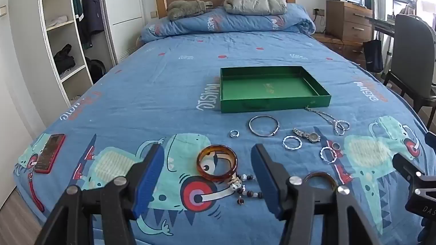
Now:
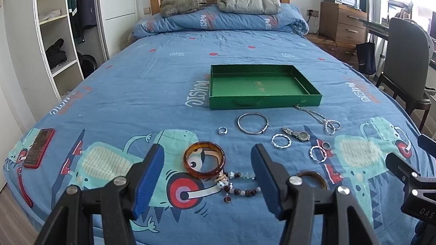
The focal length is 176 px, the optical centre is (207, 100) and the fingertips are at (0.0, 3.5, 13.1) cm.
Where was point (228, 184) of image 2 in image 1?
[241, 187]
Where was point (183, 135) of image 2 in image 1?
[196, 139]
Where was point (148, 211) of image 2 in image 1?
[161, 215]
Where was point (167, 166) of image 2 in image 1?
[181, 170]
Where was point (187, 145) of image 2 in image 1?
[200, 148]
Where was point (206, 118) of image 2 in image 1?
[217, 122]
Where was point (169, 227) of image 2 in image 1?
[182, 230]
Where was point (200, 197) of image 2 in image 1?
[214, 200]
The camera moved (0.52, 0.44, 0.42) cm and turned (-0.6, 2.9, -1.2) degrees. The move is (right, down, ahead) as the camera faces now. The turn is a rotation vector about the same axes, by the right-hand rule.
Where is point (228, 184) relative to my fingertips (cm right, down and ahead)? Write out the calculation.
In image 1: (241, 187)
Lens distortion: too large to triangulate
Depth ≈ 26.1 cm
Right of the camera ≈ 3.4 cm
Down from the camera ≈ 13.8 cm
Offset = (right, down, depth) − fingertips = (3.4, 13.8, 26.1) − (0.0, 3.5, 13.1) = (3.4, 10.3, 13.0) cm
Is that point where the fingertips would close? no
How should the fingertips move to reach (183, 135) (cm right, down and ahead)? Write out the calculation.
In image 1: (196, 139)
Lens distortion: small
With the camera's turn undone = (196, 139) rotated by (0.6, -2.9, 1.2) degrees = (186, 137)
Shift in x = 186 − 183 = 3 px, too small to triangulate
Depth ≈ 35.9 cm
Right of the camera ≈ -5.1 cm
Down from the camera ≈ 7.5 cm
Offset = (right, down, depth) − fingertips = (-5.1, 7.5, 35.9) − (0.0, 3.5, 13.1) = (-5.1, 4.0, 22.8) cm
Is that point where the fingertips would close? no
